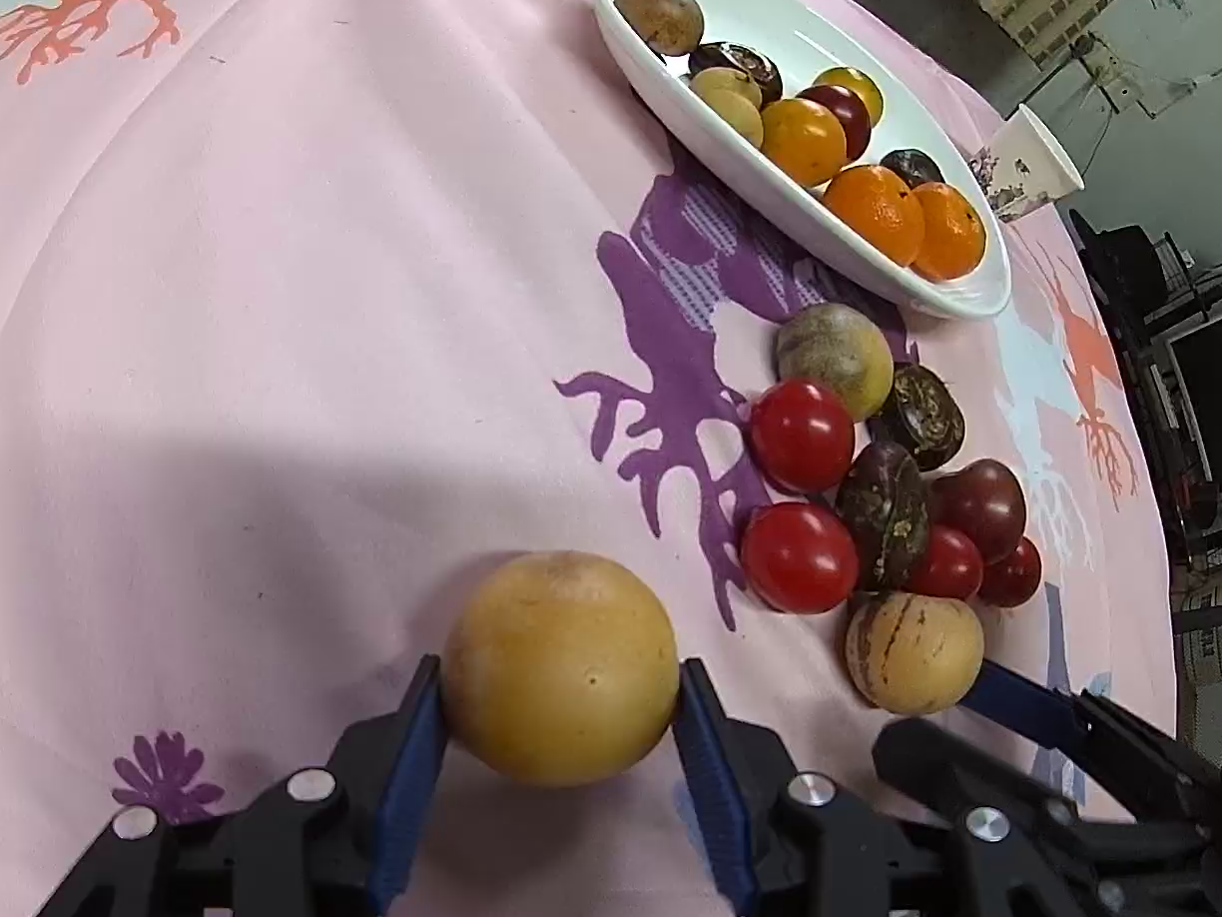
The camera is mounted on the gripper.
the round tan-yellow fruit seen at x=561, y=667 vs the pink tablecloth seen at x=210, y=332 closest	round tan-yellow fruit
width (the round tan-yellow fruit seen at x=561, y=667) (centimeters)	4.3
